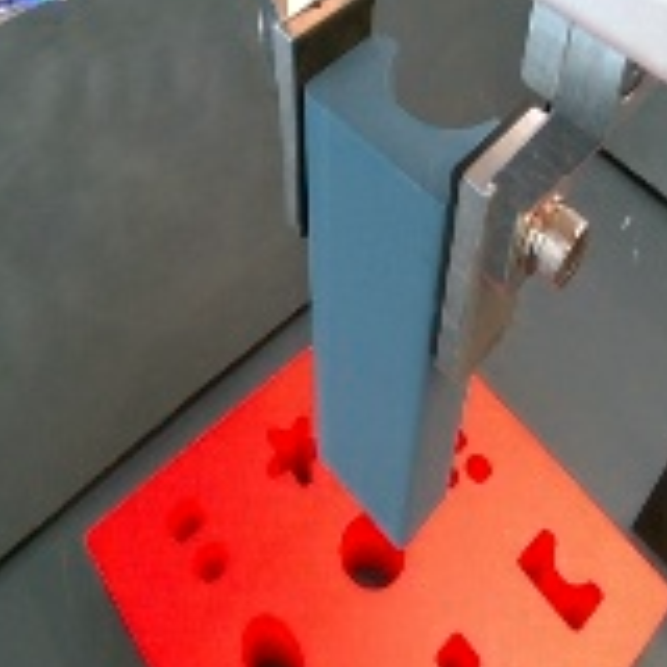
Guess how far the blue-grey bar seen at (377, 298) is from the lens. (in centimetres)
14.5 cm
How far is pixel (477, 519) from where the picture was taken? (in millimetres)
356 mm
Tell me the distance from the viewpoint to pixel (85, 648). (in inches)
14.4 in
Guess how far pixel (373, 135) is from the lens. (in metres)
0.127 m
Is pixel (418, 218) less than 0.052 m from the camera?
Nope
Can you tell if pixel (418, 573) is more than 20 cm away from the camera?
Yep
